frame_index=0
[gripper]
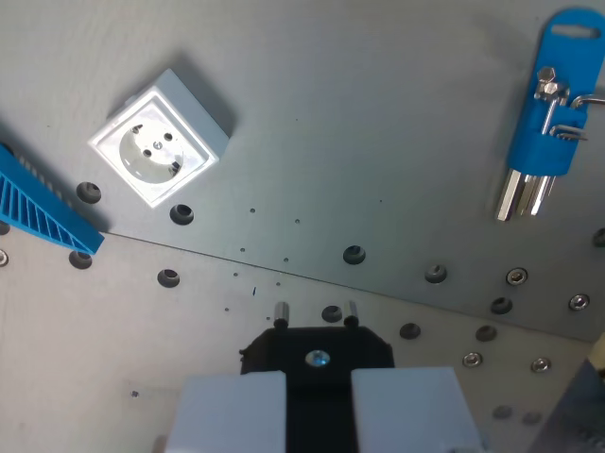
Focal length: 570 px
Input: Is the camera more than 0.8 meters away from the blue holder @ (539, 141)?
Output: nope
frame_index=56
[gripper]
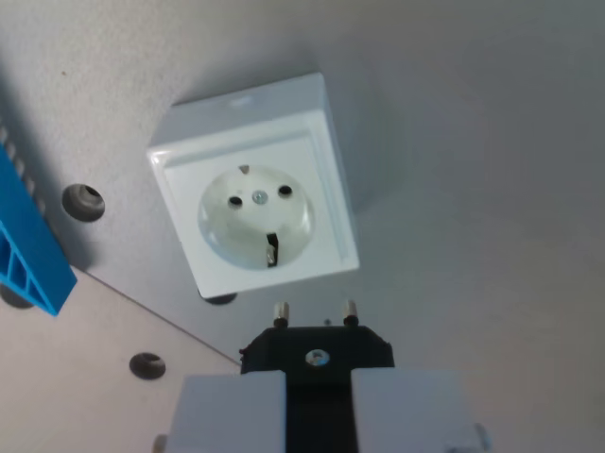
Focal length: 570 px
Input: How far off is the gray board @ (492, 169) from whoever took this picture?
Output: 0.242 meters
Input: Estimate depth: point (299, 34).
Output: 0.218 meters
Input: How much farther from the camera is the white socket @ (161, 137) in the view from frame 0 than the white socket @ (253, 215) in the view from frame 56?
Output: 0.167 meters
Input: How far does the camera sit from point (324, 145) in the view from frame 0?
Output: 0.423 meters
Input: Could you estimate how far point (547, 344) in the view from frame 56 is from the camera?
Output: 0.286 meters
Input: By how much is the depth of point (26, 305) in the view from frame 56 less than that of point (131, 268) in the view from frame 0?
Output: 0.193 meters
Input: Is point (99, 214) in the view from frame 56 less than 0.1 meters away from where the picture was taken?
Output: nope
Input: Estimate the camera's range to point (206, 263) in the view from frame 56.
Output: 0.206 meters
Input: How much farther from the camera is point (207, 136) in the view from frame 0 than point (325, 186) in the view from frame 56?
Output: 0.192 meters
